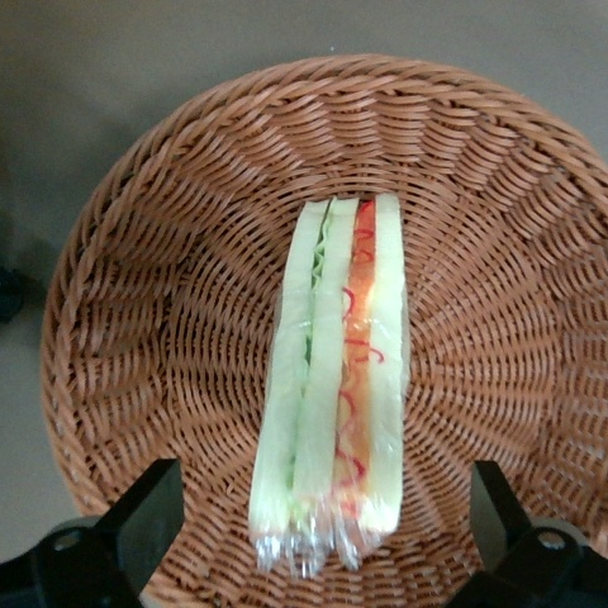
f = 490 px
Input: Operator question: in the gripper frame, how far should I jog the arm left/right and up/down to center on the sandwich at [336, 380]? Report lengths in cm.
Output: 0.1 centimeters right, then 2.4 centimeters up
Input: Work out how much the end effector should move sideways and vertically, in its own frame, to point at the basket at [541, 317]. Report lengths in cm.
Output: 10.6 centimeters right, then 3.2 centimeters up
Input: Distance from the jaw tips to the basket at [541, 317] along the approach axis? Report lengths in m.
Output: ~0.105 meters
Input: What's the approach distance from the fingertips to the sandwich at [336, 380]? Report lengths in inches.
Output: ~0.8 inches
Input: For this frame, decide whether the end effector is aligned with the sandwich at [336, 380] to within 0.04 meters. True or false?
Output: true
